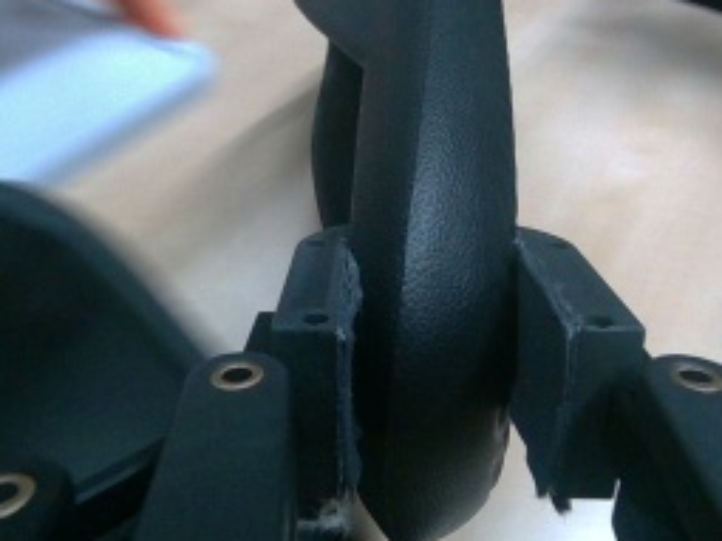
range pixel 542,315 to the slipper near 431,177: 2.7 cm
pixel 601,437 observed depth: 8.0 cm
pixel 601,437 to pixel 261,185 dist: 20.1 cm
